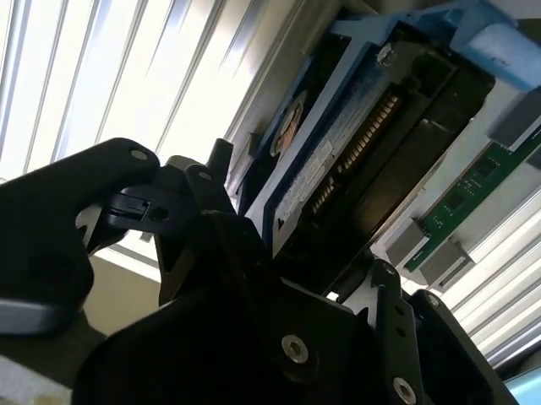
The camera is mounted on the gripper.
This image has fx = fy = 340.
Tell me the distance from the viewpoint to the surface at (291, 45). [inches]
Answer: 7.9
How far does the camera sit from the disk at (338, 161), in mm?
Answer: 91
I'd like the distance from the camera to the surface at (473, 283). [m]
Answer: 0.294
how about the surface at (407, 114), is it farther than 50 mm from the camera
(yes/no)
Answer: Yes
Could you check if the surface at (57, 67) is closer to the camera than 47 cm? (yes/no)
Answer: Yes
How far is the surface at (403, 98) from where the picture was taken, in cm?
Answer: 8.0
